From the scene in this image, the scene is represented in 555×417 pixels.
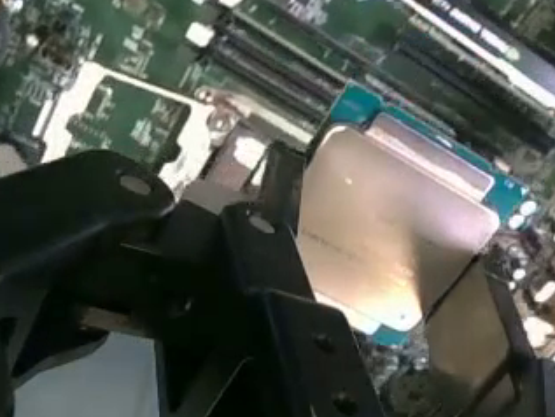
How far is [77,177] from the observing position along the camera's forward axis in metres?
0.104

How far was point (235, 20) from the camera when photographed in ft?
1.005

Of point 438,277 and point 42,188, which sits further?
point 438,277

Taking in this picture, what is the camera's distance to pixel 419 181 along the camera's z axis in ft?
0.453

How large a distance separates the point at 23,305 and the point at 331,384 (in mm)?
39

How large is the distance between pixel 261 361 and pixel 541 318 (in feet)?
0.964

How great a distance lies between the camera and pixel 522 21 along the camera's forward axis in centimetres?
29.8

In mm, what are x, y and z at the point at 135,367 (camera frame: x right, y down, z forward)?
(-69, 78, 345)

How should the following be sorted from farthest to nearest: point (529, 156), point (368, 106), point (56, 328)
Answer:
1. point (529, 156)
2. point (368, 106)
3. point (56, 328)

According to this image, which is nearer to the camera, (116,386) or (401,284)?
(401,284)

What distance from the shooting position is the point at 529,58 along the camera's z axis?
0.237 metres

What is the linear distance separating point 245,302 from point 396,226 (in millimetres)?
60

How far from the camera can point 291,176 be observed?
136 millimetres

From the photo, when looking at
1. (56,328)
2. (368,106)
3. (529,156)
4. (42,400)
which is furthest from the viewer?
(529,156)

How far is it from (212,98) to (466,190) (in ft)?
0.671

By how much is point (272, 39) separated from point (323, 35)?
0.073ft

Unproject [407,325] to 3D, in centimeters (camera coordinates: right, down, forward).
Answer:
(3.0, 2.7, 15.6)

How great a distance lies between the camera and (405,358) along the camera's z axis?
1.279ft

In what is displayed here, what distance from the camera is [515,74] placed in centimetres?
23.9

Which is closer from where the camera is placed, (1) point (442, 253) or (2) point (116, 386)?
(1) point (442, 253)

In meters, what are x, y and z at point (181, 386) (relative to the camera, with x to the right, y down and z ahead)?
(-0.014, 0.026, 0.100)

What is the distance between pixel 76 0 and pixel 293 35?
0.093m

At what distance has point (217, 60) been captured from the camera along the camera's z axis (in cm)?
31.5
